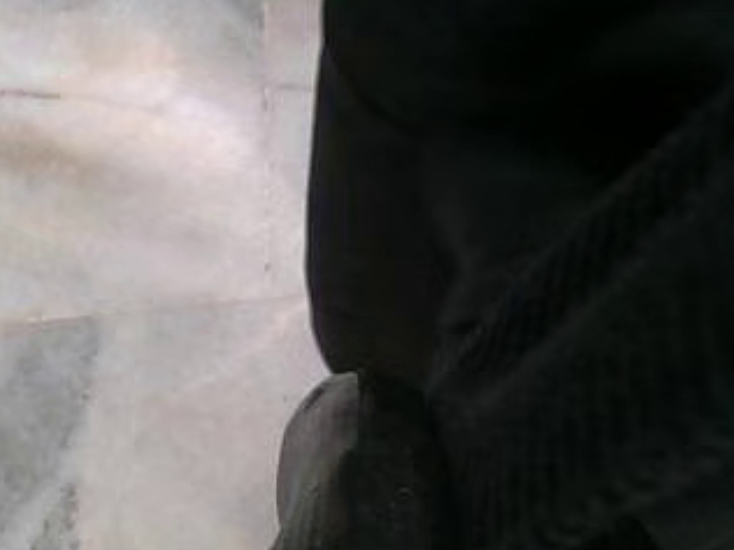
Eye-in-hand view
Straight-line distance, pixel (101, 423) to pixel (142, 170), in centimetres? Straight line: 21.3 cm.
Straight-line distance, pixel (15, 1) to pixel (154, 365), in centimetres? Straight line: 35.6 cm.
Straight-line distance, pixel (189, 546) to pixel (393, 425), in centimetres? Straight line: 64.9 cm.
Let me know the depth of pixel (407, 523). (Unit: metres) Somewhere near 0.063 m.
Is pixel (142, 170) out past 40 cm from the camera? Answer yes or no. Yes
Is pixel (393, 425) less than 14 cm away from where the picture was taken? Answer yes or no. Yes
